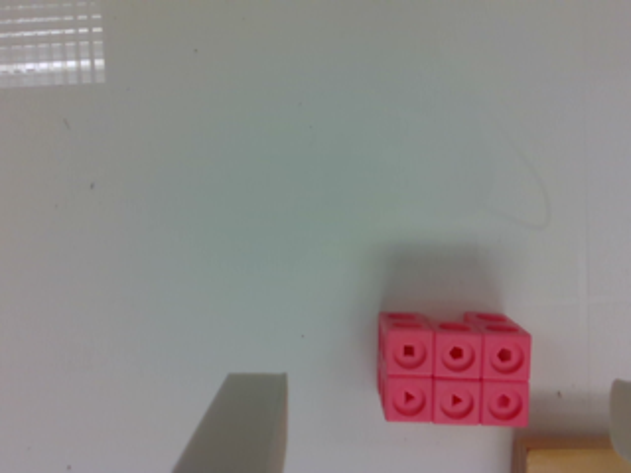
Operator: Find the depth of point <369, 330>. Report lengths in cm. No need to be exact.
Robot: 29 cm
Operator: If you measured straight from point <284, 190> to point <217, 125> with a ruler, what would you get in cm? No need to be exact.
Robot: 4 cm
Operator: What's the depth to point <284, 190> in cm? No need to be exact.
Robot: 28 cm
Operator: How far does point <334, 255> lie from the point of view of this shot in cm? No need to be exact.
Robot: 29 cm
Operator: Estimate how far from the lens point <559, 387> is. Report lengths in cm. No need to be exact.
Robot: 29 cm
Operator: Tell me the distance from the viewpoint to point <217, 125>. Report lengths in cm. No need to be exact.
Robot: 28 cm
